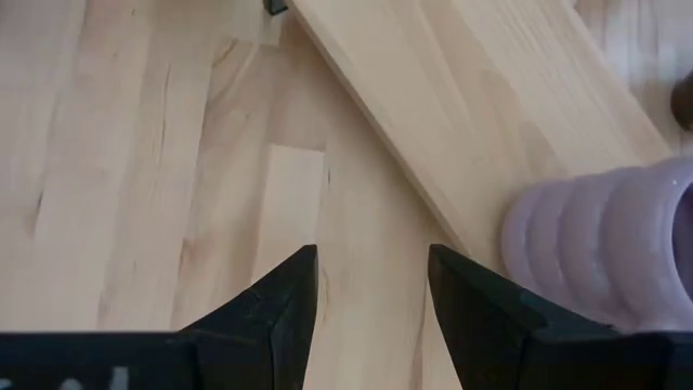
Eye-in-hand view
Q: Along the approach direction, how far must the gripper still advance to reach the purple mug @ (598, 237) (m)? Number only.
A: 0.052
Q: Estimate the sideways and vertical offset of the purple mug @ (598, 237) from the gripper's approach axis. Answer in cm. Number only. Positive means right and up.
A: [11.0, -2.0]
